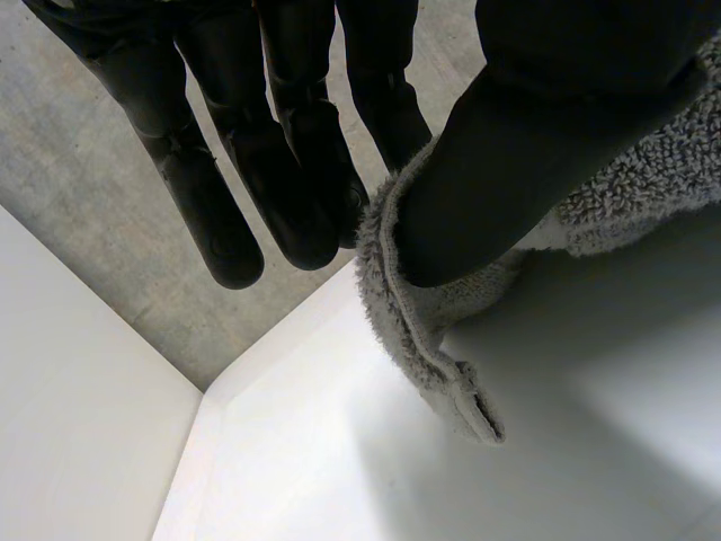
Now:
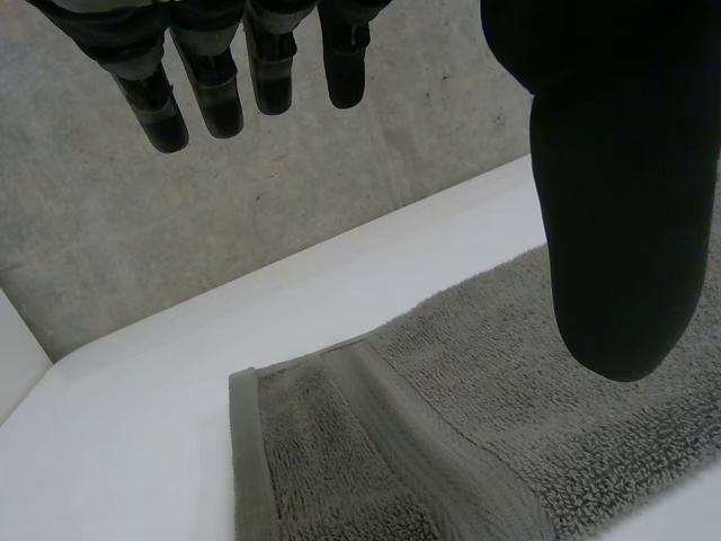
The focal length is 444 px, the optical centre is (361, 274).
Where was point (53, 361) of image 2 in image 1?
[203, 390]
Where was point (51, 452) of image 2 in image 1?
[235, 472]
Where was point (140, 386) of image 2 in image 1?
[295, 388]
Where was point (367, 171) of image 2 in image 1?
[446, 110]
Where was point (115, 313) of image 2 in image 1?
[243, 331]
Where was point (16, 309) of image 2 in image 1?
[157, 351]
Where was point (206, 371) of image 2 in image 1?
[360, 354]
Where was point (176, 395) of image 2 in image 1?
[338, 385]
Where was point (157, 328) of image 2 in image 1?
[287, 333]
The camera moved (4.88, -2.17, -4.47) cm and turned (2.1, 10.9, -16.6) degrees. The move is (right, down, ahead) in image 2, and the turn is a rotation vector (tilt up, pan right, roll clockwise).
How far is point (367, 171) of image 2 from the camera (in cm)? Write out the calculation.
Match in image 1: (446, 110)
Lens distortion: small
Without the rotation = (446, 110) rotated by (-2.1, -10.9, 16.6) degrees = (400, 150)
Shift in x = 400 - 367 = 33 px
Pixels from centre = 400 - 361 = 39 px
Depth = (focal length × move right - pixels from centre × move ahead) / shift = (444 × 4.88 - 39 × (-4.47)) / 33 = (2166.72 - (-174.33)) / 33 = 2341.05 / 33 = 70.9 cm
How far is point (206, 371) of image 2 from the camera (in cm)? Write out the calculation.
Match in image 1: (360, 354)
Lens distortion: small
Without the rotation = (360, 354) rotated by (-2.1, -10.9, 16.6) degrees = (249, 357)
Shift in x = 249 - 206 = 43 px
Pixels from centre = 249 - 361 = -112 px
Depth = (focal length × move right - pixels from centre × move ahead) / shift = (444 × 4.88 - (-112) × (-4.47)) / 43 = (2166.72 - 500.64) / 43 = 1666.08 / 43 = 38.7 cm
